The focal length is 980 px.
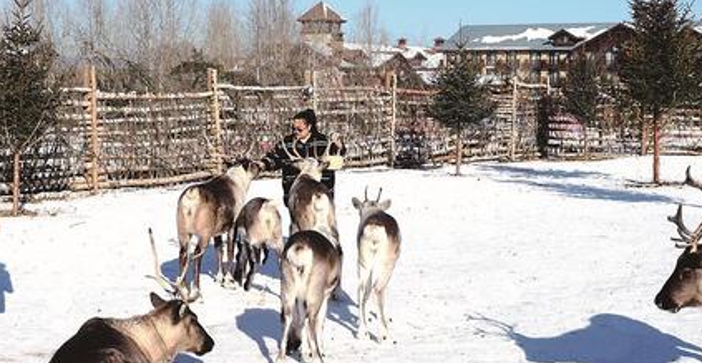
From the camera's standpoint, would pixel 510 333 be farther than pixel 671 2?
No

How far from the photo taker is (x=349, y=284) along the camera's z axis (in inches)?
419

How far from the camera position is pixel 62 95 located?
15990 millimetres

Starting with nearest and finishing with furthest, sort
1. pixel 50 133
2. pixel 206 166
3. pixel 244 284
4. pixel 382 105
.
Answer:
pixel 244 284
pixel 50 133
pixel 206 166
pixel 382 105

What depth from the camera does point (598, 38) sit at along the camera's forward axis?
72.3m

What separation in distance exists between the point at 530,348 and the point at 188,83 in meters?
32.5

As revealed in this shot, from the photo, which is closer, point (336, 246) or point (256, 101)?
point (336, 246)

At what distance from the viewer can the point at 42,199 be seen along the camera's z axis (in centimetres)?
1718

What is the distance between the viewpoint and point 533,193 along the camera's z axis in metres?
18.5

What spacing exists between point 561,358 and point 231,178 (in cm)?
433

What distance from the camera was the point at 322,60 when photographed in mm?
55429

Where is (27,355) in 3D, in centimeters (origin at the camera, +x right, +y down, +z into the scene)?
(-260, 140, 769)

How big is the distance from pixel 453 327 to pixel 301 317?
189 centimetres

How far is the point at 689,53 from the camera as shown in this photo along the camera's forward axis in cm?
1997

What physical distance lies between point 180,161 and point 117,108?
179 cm

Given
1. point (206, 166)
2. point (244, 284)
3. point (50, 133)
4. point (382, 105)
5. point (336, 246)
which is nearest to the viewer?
point (336, 246)

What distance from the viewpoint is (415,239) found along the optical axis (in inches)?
531

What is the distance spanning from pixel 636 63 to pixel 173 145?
9.49m

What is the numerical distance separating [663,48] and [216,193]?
40.5 ft

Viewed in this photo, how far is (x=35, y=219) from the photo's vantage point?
1455 centimetres

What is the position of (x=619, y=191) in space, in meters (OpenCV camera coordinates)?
(5.05, 0.18, 18.89)

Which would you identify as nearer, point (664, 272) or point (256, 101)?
point (664, 272)

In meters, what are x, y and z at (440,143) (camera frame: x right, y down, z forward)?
(2.43, -1.05, 26.97)
